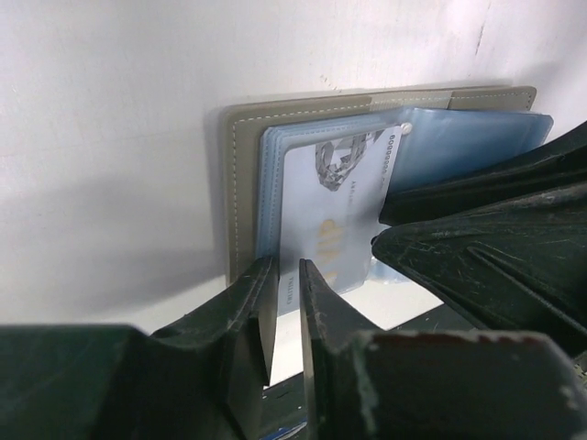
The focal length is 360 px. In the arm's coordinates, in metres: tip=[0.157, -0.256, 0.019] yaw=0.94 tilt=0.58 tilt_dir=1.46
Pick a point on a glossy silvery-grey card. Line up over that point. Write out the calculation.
Glossy silvery-grey card: at (330, 220)
Going straight down, the gripper lands at: (285, 260)
Offset right in the picture ≈ 0.020 m
Offset up in the picture ≈ 0.015 m
Picture right, in the arm's axes = (cos(yaw), sin(yaw)) = (cos(0.94), sin(0.94)) = (0.590, 0.808)
Picture up, in the arm's axes = (-sin(yaw), cos(yaw)) = (-0.808, 0.590)
Move = offset right · picture right + offset up · picture up = 0.020 · (0.590, 0.808) + 0.015 · (-0.808, 0.590) = (0.000, 0.025) m
New position = tip + move = (0.157, -0.256) + (0.000, 0.025) = (0.157, -0.231) m
Distance to move = √(0.000² + 0.025²) = 0.025 m
Lined up before moving (within 0.02 m)? 0.025 ≥ 0.02, so no
